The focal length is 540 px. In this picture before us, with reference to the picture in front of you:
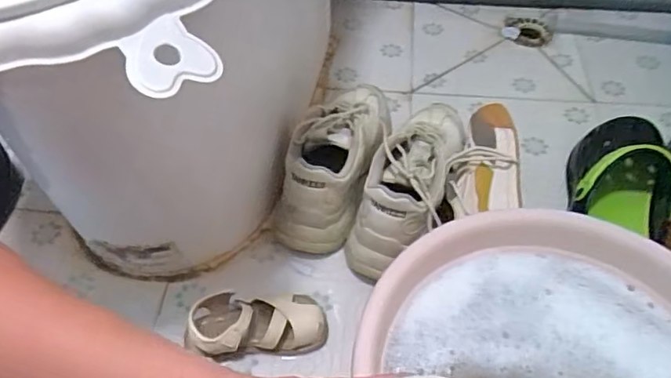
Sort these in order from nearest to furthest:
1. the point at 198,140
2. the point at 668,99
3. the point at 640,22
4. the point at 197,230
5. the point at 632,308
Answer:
the point at 632,308 → the point at 198,140 → the point at 197,230 → the point at 668,99 → the point at 640,22

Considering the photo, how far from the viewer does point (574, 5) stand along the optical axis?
104.2 cm

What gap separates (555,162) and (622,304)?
0.322m

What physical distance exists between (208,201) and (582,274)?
16.84 inches

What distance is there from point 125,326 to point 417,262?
0.307m

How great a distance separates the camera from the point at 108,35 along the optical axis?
33.9 centimetres

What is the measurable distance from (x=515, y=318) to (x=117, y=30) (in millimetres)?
430

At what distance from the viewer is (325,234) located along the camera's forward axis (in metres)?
0.685

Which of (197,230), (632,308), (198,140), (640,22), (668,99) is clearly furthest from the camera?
(640,22)

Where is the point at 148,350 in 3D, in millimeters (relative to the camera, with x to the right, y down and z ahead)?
(-102, 89, 297)

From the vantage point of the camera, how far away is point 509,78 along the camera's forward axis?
0.928m

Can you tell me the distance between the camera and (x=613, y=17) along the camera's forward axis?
1.023 meters

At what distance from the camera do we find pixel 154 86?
336mm

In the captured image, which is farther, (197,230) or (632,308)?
(197,230)

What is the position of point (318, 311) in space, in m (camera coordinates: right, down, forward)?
(-0.019, 0.139, 0.615)

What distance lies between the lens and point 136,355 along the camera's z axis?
29.4 centimetres

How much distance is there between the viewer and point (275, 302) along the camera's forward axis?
618 mm

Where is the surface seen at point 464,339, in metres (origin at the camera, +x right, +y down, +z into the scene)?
(0.123, 0.144, 0.516)

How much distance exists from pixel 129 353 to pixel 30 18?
0.206 meters

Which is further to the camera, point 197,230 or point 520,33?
point 520,33

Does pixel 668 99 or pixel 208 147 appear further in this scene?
pixel 668 99

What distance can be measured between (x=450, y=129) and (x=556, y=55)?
1.141ft

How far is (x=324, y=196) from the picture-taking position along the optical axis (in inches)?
25.62
